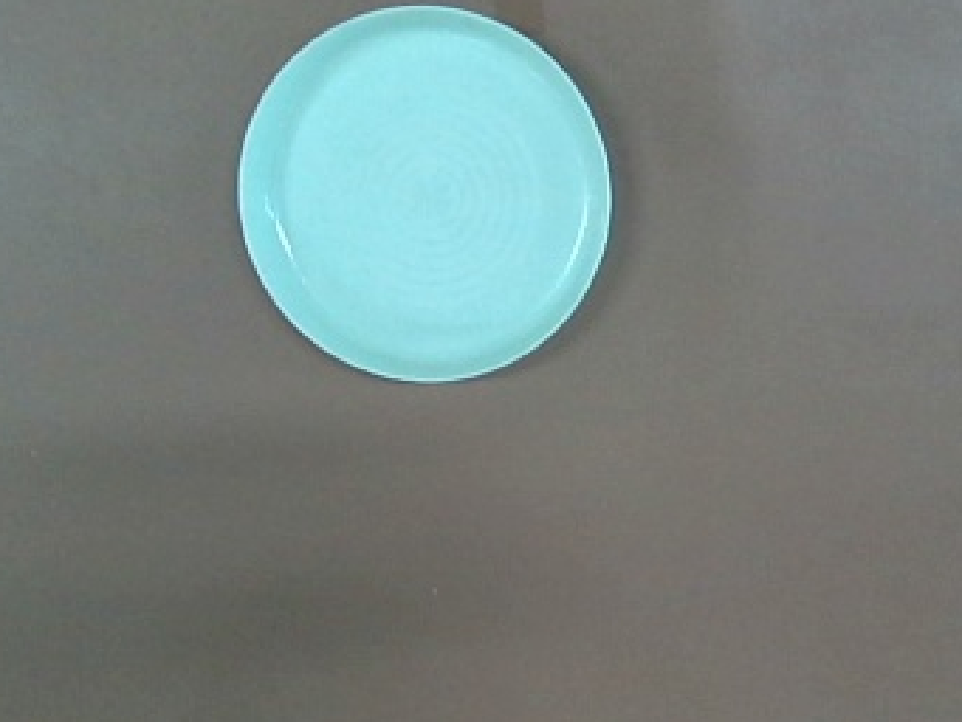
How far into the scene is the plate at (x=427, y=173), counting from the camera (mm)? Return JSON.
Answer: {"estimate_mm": 553}
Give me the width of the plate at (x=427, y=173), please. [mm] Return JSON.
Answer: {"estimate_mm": 185}
